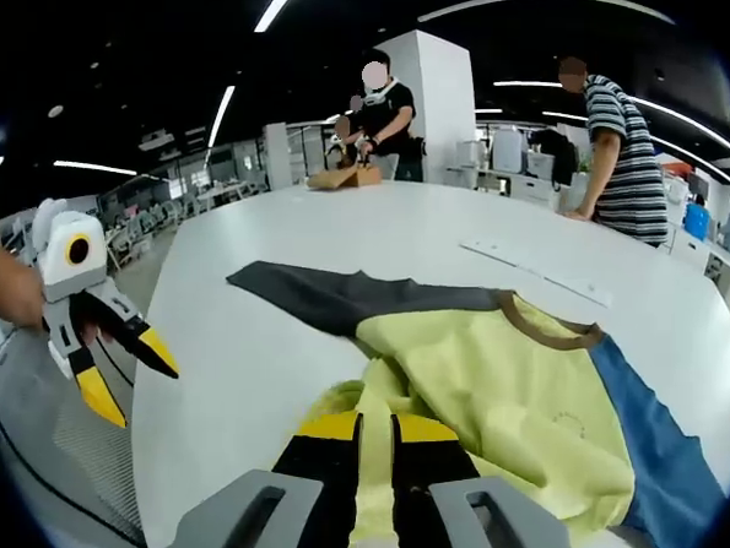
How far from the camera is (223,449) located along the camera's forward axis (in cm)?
15.2

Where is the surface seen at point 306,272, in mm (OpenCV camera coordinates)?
(-97, -2, 421)

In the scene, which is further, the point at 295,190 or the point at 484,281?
the point at 295,190

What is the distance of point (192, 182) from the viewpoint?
186.09 inches

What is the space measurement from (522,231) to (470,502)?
62.3 centimetres

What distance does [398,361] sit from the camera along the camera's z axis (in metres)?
0.200

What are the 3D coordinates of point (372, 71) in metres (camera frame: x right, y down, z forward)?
(0.038, -1.269, 1.263)

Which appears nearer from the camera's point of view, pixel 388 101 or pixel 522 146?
pixel 388 101

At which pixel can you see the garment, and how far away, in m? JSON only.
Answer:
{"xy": [508, 376], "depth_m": 0.189}

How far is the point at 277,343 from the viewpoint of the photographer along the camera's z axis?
271mm

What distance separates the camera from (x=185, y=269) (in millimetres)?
533

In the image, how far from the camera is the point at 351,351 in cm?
25.0

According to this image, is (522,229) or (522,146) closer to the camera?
(522,229)

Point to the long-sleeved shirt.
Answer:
(485, 365)

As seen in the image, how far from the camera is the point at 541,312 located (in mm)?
255

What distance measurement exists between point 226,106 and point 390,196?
16.372ft

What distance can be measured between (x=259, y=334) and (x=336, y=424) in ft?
0.776

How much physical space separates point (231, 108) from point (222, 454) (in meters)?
5.869

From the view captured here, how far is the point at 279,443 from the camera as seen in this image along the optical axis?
0.527 feet
